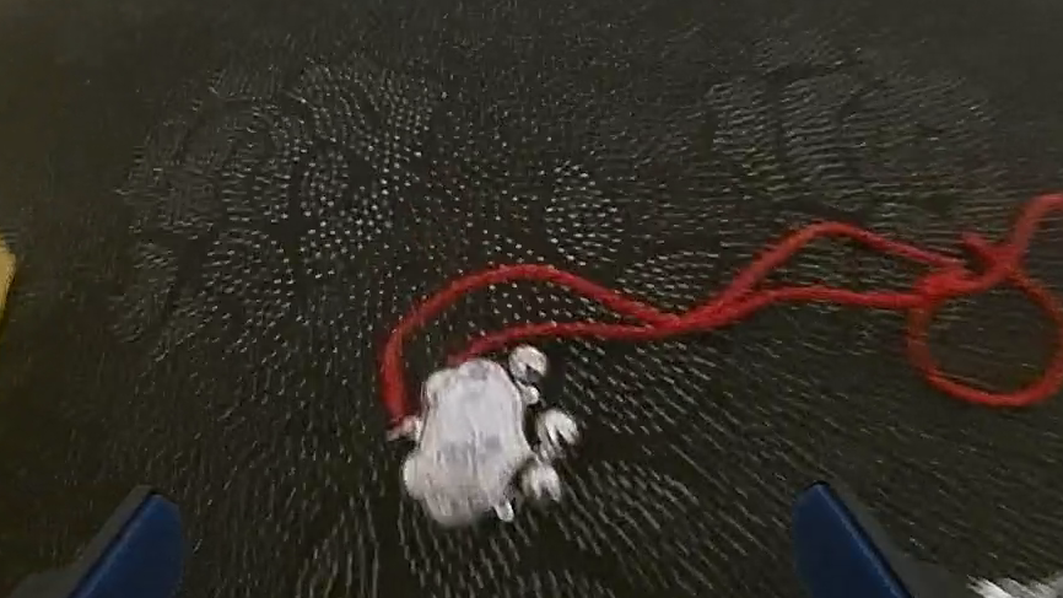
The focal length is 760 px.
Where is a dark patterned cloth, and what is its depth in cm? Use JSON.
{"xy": [235, 140], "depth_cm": 18.2}
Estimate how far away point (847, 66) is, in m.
0.177
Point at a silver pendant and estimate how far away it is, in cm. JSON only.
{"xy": [474, 462], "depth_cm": 12.9}
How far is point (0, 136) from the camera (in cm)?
19.8
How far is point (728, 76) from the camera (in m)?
0.178
